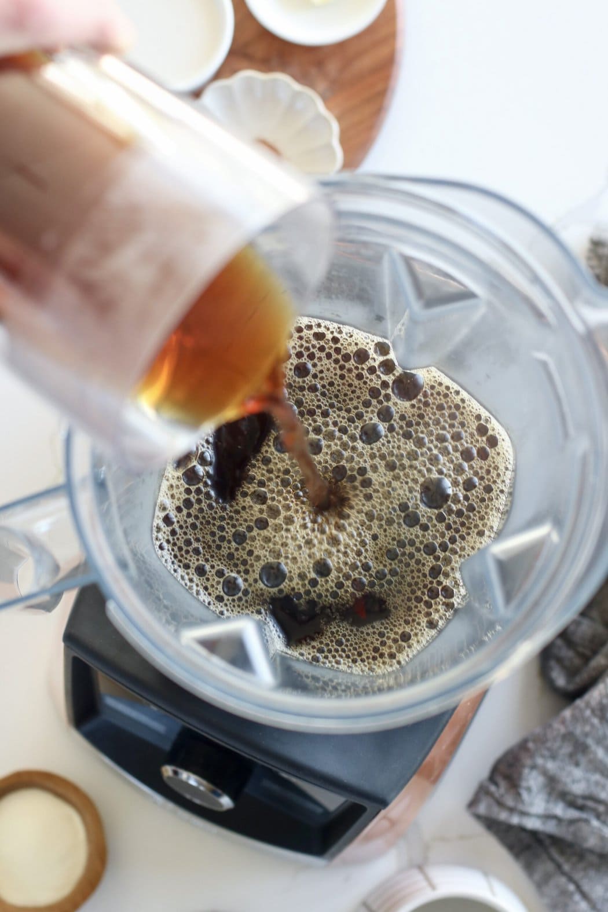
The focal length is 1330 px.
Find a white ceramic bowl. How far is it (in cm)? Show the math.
Pixel: (279, 118)
Opposite edges: (213, 82), (343, 155)
Apparent size = √((343 − 213)² + (155 − 82)²) = 149 px
Real size ≈ 9.3 cm
Depth = focal length × real size / apparent size = 1330 × 9.3 / 149 = 83.0 cm
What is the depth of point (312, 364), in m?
0.678
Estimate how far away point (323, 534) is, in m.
0.661
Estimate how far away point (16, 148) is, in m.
0.479
